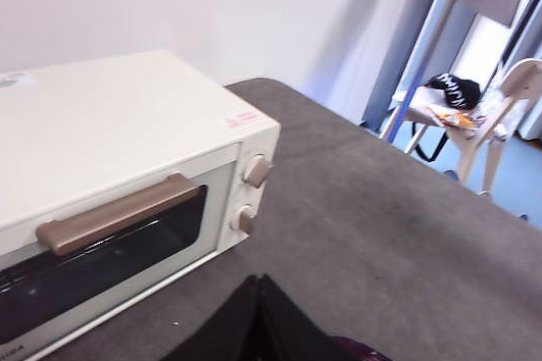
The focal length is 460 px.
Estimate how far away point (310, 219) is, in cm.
72.5
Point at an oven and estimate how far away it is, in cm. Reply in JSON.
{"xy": [88, 156], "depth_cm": 39.3}
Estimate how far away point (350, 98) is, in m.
1.595
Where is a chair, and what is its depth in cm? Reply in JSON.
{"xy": [532, 75], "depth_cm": 160.3}
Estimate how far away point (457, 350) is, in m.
0.581
